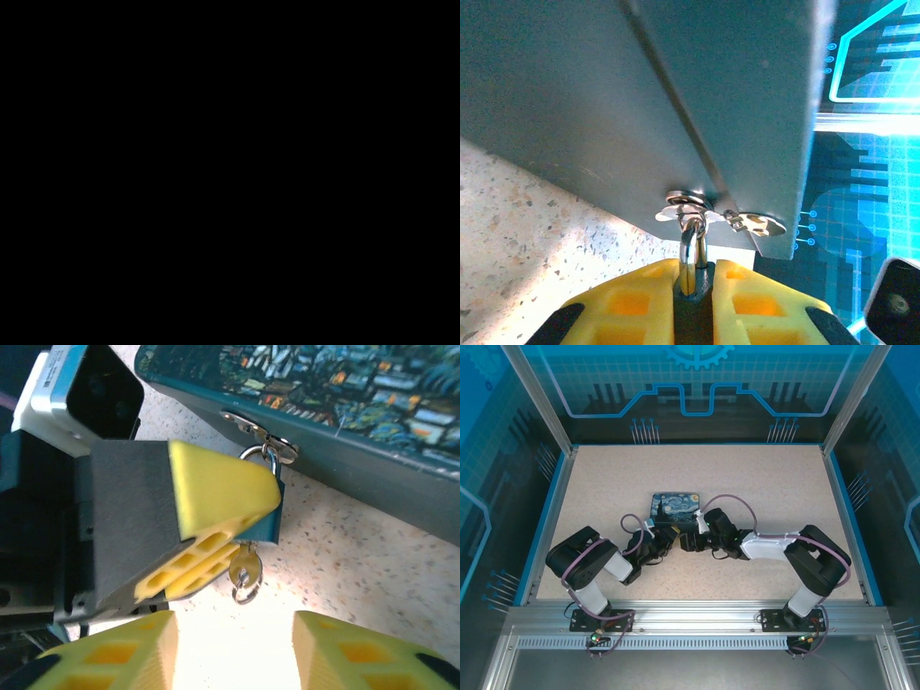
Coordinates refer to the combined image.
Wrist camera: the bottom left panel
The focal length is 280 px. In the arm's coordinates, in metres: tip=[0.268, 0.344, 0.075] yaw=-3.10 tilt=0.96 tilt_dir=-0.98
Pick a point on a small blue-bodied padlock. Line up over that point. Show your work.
Small blue-bodied padlock: at (268, 529)
Going straight down, the gripper lands at: (310, 620)
Error right in the picture ≈ 0.010 m, after correcting for the viewing angle (in raw pixels, the point is left of the landing spot)
Error up in the picture ≈ 0.033 m
Picture right, in the arm's axes = (cos(yaw), sin(yaw)) = (cos(-3.10), sin(-3.10)) = (-0.999, -0.042)
Picture up, in the arm's axes = (-sin(yaw), cos(yaw)) = (0.042, -0.999)
Move = error right × picture right + error up × picture up = 0.010 × (-0.999, -0.042) + 0.033 × (0.042, -0.999) = (-0.009, -0.033) m
Target = tip + move = (0.268, 0.344) + (-0.009, -0.033) = (0.259, 0.311) m
Distance to move = √((-0.009)² + (-0.033)²) = 0.034 m
Lined up already (within 0.02 m)? 0.034 ≥ 0.02, so no
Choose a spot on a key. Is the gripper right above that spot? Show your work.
Key: at (245, 563)
Going straight down, the gripper lands at: (310, 620)
Error right in the picture ≈ -0.001 m
Error up in the picture ≈ 0.022 m
Picture right, in the arm's axes = (cos(yaw), sin(yaw)) = (cos(-3.10), sin(-3.10)) = (-0.999, -0.042)
Picture up, in the arm's axes = (-sin(yaw), cos(yaw)) = (0.042, -0.999)
Move = error right × picture right + error up × picture up = -0.001 × (-0.999, -0.042) + 0.022 × (0.042, -0.999) = (0.002, -0.022) m
Target = tip + move = (0.268, 0.344) + (0.002, -0.022) = (0.270, 0.322) m
Distance to move = √(0.002² + (-0.022)²) = 0.022 m
Lined up (within 0.02 m)? 0.022 ≥ 0.02, so no
